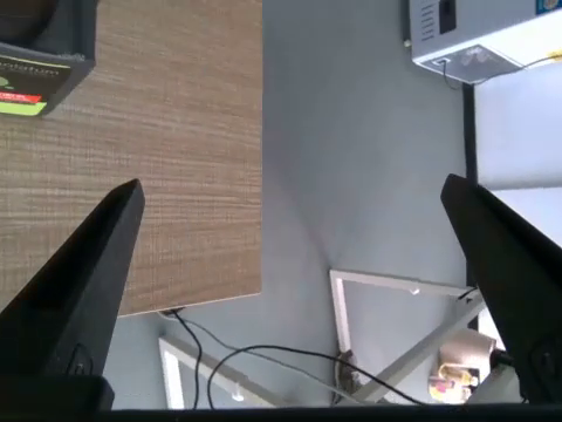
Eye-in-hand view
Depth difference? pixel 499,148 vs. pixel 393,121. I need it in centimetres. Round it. It's 42 cm deeper.
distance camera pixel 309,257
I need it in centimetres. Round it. It's about 139 cm away.
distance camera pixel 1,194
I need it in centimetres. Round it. Maybe 19 cm.
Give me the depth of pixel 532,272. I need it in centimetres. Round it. I'd estimate 9 cm.
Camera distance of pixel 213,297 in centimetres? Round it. I'd say 28 cm.
